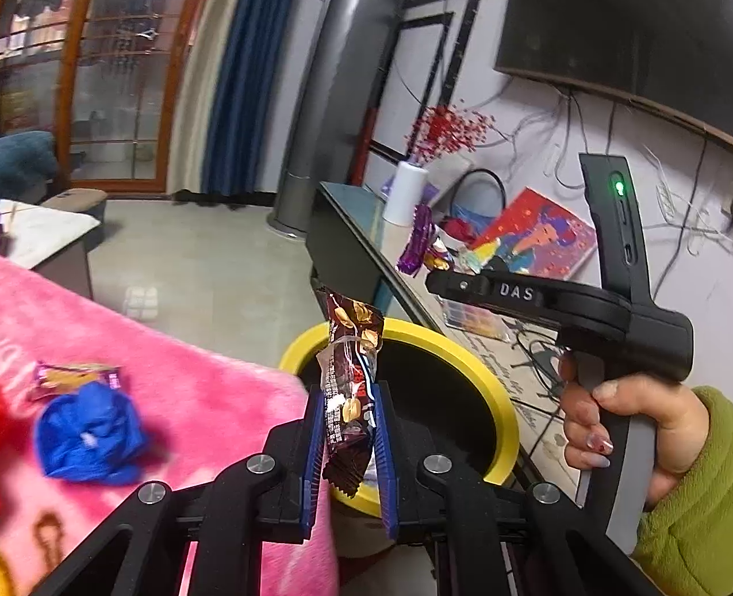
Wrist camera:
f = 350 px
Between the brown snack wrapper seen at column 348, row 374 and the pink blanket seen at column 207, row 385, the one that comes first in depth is the brown snack wrapper.
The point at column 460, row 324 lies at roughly 26 in from the camera.
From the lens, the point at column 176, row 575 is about 2 in away.
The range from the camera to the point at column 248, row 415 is 9 in.
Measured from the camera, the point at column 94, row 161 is 69 in away.
